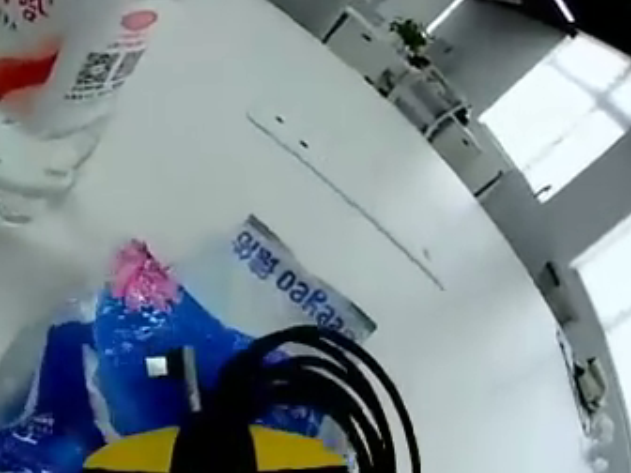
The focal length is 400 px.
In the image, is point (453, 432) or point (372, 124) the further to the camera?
point (372, 124)

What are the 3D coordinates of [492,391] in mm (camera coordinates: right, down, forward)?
(221, 174, 414)

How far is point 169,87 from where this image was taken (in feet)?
0.91

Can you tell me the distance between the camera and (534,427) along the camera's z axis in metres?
0.49

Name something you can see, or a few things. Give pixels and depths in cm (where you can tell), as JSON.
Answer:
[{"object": "crinkled blue-and-white plastic packet", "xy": [72, 400], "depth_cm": 8.9}, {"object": "clear plastic water bottle", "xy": [72, 15]}]

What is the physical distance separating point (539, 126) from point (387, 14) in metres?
2.73

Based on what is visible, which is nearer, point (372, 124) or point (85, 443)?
point (85, 443)

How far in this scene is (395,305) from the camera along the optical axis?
13.07 inches

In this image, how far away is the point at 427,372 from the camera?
31.2 cm

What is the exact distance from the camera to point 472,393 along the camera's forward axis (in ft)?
1.20

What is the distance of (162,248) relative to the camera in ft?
0.60

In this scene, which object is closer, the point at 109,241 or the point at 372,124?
the point at 109,241

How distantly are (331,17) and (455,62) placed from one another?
16.622 feet

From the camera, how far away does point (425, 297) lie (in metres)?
0.39

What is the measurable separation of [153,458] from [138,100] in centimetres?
23.2

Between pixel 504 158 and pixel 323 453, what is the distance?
4.07m

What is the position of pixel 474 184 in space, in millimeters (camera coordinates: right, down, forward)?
(1476, -469, 3423)

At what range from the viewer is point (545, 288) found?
2008 mm
